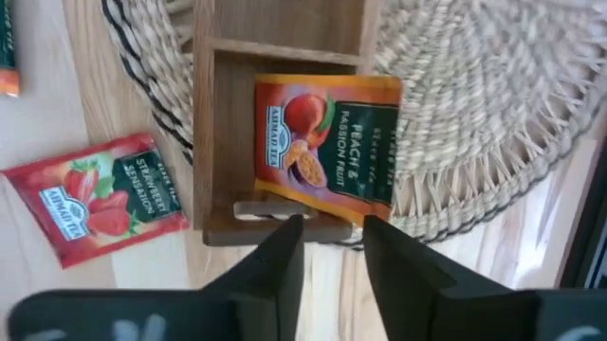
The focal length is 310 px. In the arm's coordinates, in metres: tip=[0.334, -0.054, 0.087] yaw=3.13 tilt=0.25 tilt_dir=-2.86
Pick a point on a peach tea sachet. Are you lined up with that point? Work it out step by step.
Peach tea sachet: at (327, 148)
Going straight down, the gripper lands at: (304, 185)
Offset right in the image ≈ 0.009 m
Offset up in the image ≈ 0.019 m
Image right, in the arm's axes = (cos(yaw), sin(yaw)) = (cos(3.13), sin(3.13)) = (-1.000, 0.012)
Image up, in the arm's axes = (-sin(yaw), cos(yaw)) = (-0.012, -1.000)
Move = offset right × image right + offset up × image up = 0.009 × (-1.000, 0.012) + 0.019 × (-0.012, -1.000) = (-0.009, -0.019) m
Goal = tip + move = (0.334, -0.054) + (-0.009, -0.019) = (0.325, -0.073) m
Length of the move = √((-0.009)² + (-0.019)²) = 0.021 m
Lined up (within 0.02 m)? 0.021 ≥ 0.02, so no
